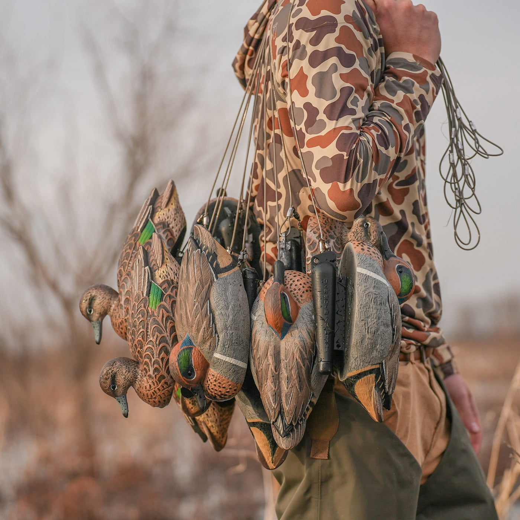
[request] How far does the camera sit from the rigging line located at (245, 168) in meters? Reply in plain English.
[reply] Estimated at 1.39 metres.
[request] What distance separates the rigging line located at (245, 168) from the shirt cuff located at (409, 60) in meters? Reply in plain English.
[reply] About 0.31 metres.
